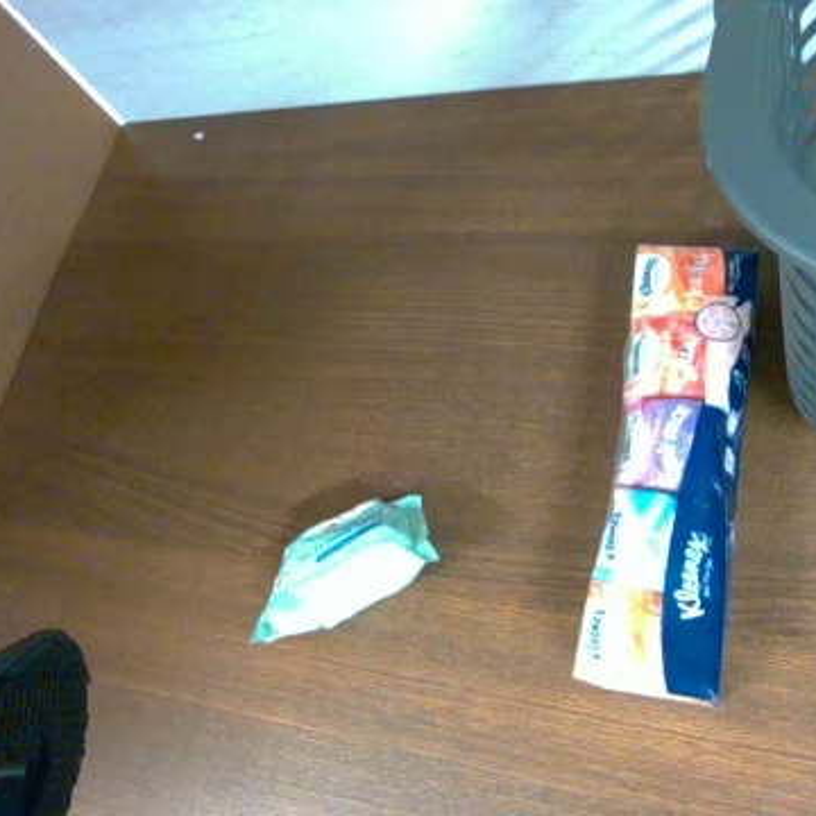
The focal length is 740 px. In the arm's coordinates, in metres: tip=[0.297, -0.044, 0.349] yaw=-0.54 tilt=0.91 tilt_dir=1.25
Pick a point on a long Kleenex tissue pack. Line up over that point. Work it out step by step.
Long Kleenex tissue pack: at (649, 644)
Where the gripper would land: (668, 724)
Gap right in the picture ≈ -0.003 m
Gap up in the picture ≈ 0.037 m
Picture right, in the arm's axes = (cos(yaw), sin(yaw)) = (cos(-0.54), sin(-0.54)) = (0.858, -0.514)
Picture up, in the arm's axes = (-sin(yaw), cos(yaw)) = (0.514, 0.858)
Move = gap right * picture right + gap up * picture up = -0.003 * (0.858, -0.514) + 0.037 * (0.514, 0.858) = (0.016, 0.033) m
New position = tip + move = (0.297, -0.044) + (0.016, 0.033) = (0.313, -0.011) m
Distance to move = sqrt(0.016^2 + 0.033^2) = 0.037 m
Lined up to begin with (within 0.02 m)? 0.037 >= 0.02, so no
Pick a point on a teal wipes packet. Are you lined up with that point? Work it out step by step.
Teal wipes packet: at (357, 556)
Where the gripper would land: (668, 724)
Gap right in the picture ≈ -0.175 m
Gap up in the picture ≈ 0.093 m
Picture right, in the arm's axes = (cos(yaw), sin(yaw)) = (cos(-0.54), sin(-0.54)) = (0.858, -0.514)
Picture up, in the arm's axes = (-sin(yaw), cos(yaw)) = (0.514, 0.858)
Move = gap right * picture right + gap up * picture up = -0.175 * (0.858, -0.514) + 0.093 * (0.514, 0.858) = (-0.102, 0.170) m
New position = tip + move = (0.297, -0.044) + (-0.102, 0.170) = (0.195, 0.126) m
Distance to move = sqrt((-0.102)^2 + 0.170^2) = 0.198 m
Lined up (within 0.02 m)? 0.198 >= 0.02, so no
